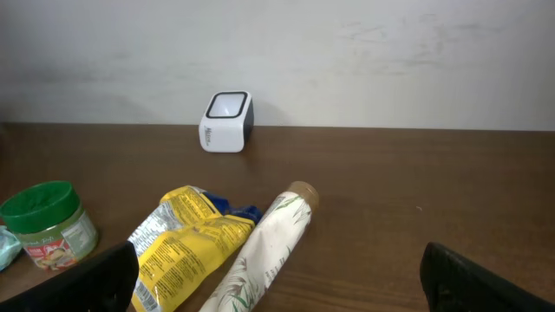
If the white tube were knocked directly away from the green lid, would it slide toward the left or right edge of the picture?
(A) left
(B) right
B
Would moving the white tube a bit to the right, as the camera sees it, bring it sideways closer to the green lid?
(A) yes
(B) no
B
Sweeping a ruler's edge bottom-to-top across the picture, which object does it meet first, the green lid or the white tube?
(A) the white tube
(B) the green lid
A
